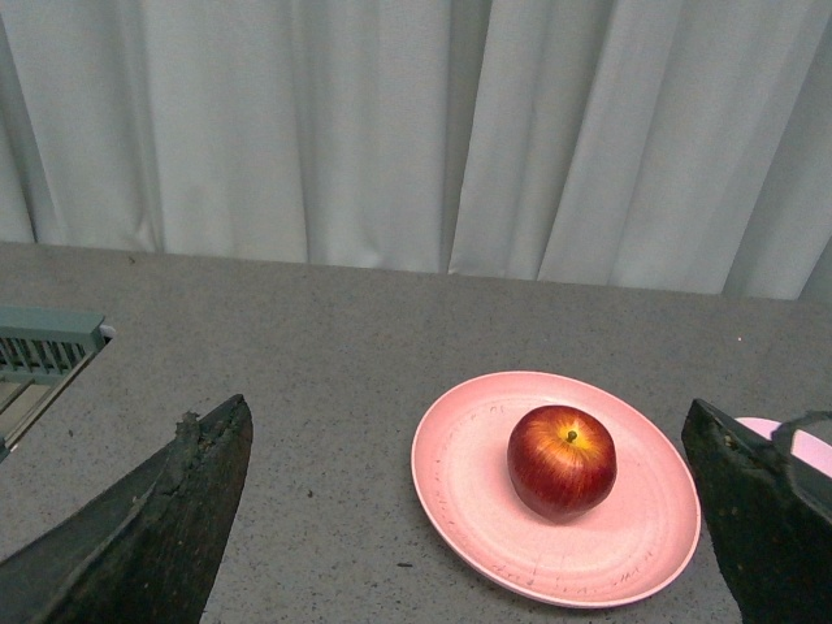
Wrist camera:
Prompt: Should someone who says the apple appears left of the gripper in the wrist camera view be corrected?
Response: yes

Prompt: If the robot turns its camera a little to the left, does the apple move toward the middle of the view?
Response: no

